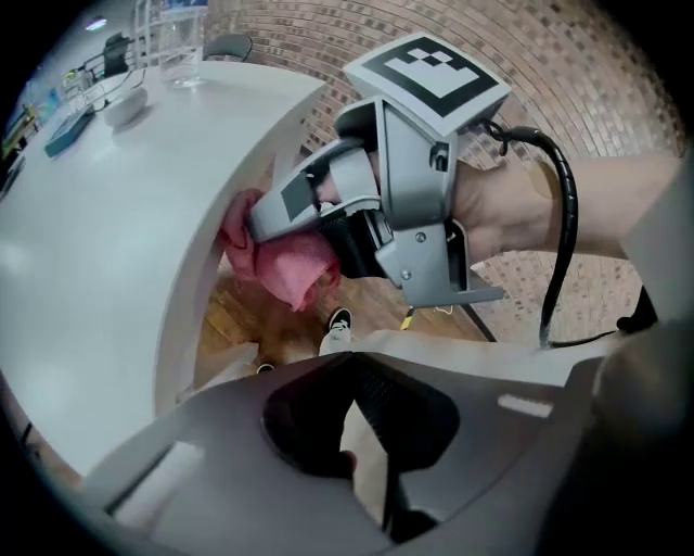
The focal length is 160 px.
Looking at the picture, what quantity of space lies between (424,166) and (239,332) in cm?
84.2

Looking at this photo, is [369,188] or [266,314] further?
[266,314]

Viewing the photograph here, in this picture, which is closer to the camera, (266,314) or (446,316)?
(266,314)

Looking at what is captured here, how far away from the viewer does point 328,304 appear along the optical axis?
0.860 meters

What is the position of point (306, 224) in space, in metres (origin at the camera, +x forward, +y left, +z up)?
(0.105, 0.030, 0.034)

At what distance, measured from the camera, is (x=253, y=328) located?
0.667 metres

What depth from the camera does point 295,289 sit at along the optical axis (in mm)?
126

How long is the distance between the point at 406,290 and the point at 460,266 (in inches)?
1.75

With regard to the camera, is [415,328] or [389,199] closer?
[389,199]

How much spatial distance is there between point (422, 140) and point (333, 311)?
847 millimetres

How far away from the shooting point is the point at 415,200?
0.080 m

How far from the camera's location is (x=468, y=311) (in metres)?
1.331

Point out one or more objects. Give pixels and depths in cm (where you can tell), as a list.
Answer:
- pink-red cloth (285, 264): 12.3 cm
- white table (97, 217)

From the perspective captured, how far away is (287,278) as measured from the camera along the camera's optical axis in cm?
12.5

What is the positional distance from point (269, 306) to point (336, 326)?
0.340m

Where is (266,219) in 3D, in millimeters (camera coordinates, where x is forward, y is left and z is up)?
(109, 62, 40)

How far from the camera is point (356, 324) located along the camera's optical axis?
891 mm

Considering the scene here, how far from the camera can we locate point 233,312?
2.132 ft
